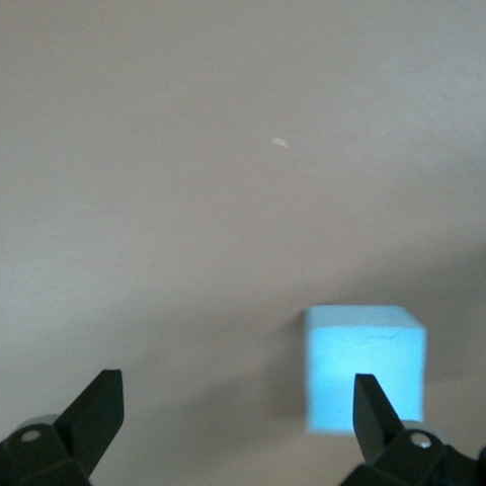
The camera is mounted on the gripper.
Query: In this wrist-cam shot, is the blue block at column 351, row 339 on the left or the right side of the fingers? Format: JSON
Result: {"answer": "right"}
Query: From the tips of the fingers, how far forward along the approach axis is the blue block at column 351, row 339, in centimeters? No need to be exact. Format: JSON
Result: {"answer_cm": 6}
